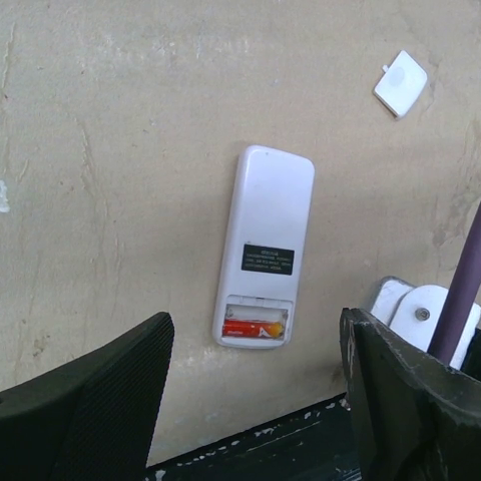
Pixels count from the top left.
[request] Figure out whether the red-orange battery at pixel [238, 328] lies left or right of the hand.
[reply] left
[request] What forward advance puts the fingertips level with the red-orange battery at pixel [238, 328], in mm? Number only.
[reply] 66
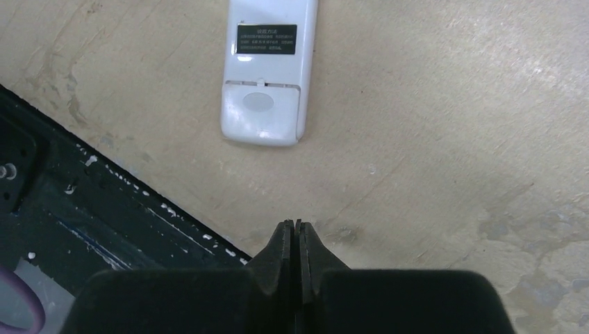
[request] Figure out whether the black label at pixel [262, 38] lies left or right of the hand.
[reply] left
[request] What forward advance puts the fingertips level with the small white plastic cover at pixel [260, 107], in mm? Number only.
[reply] 67
